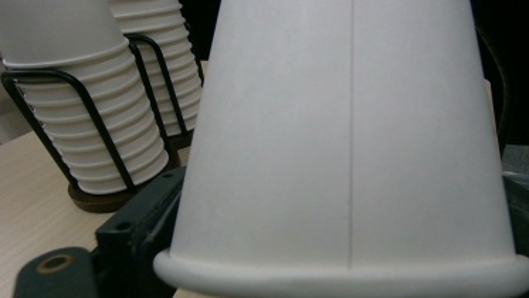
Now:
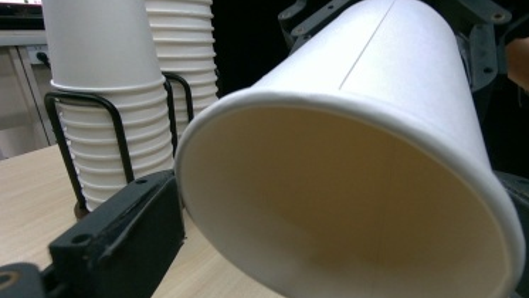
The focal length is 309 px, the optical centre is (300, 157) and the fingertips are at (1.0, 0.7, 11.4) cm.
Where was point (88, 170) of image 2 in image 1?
[69, 150]
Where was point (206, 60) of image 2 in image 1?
[172, 14]
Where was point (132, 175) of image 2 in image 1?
[116, 150]
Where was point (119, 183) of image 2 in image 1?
[104, 159]
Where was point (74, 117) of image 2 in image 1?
[38, 96]
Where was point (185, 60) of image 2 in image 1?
[148, 17]
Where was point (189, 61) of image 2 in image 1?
[153, 18]
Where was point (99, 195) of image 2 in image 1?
[89, 173]
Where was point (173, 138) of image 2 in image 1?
[153, 104]
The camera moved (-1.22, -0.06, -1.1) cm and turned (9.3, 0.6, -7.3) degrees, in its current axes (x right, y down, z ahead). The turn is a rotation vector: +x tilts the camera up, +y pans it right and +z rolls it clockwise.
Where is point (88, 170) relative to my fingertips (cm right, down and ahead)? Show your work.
In image 1: (69, 150)
Lens distortion: small
Without the rotation = (69, 150) rotated by (-9.3, -0.6, 7.3) degrees = (63, 170)
Shift in x = 63 - 88 = -25 px
Pixels from centre = 63 - 300 = -237 px
Depth = (focal length * move right - pixels from centre * move ahead) / shift = (309 * (-1.22) - (-237) * (-1.1)) / (-25) = (-376.98 - 260.7) / (-25) = -637.68 / (-25) = 25.5 cm
Right of the camera: about -17.7 cm
Down from the camera: about 1.1 cm
Offset = (right, down, depth) - fingertips = (-17.7, 1.1, 25.5) - (1.0, 0.7, 11.4) = (-18.7, 0.4, 14.1) cm
Is that point where the fingertips would close? no
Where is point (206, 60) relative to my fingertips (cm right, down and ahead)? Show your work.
In image 1: (172, 14)
Lens distortion: small
Without the rotation = (172, 14) rotated by (-9.3, -0.6, 7.3) degrees = (191, 57)
Shift in x = 191 - 206 = -15 px
Pixels from centre = 191 - 300 = -109 px
Depth = (focal length * move right - pixels from centre * move ahead) / shift = (309 * (-1.22) - (-109) * (-1.1)) / (-15) = (-376.98 - 119.9) / (-15) = -496.88 / (-15) = 33.1 cm
Right of the camera: about -10.2 cm
Down from the camera: about -10.5 cm
Offset = (right, down, depth) - fingertips = (-10.2, -10.5, 33.1) - (1.0, 0.7, 11.4) = (-11.2, -11.2, 21.7) cm
Is that point where the fingertips would close? no
